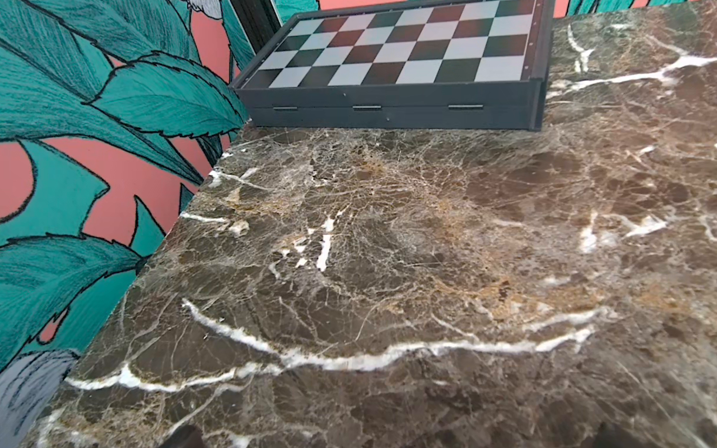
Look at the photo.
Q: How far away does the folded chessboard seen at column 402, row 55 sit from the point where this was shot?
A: 11.6 in.
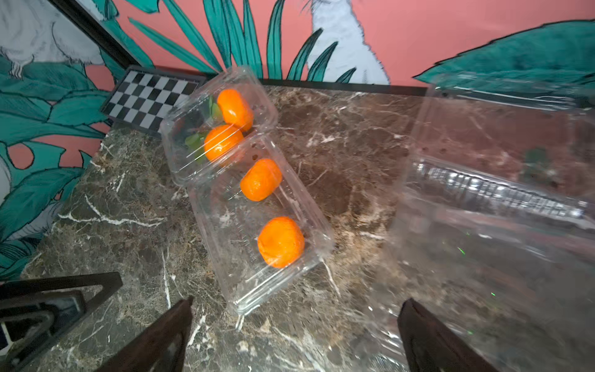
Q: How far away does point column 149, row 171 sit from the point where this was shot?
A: 15.9 in.
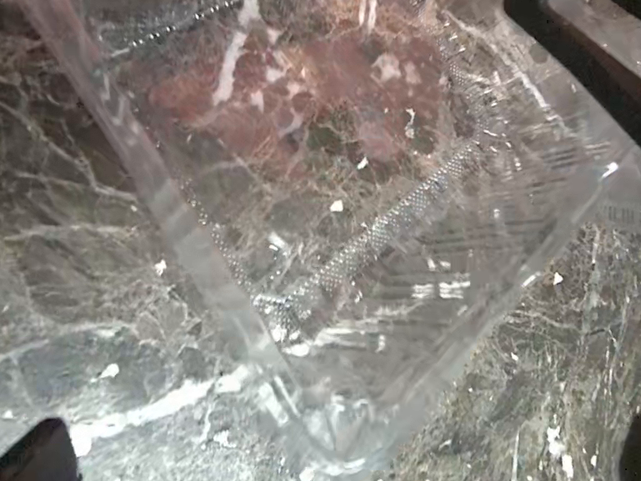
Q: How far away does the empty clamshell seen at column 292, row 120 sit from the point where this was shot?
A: 8.1 in.
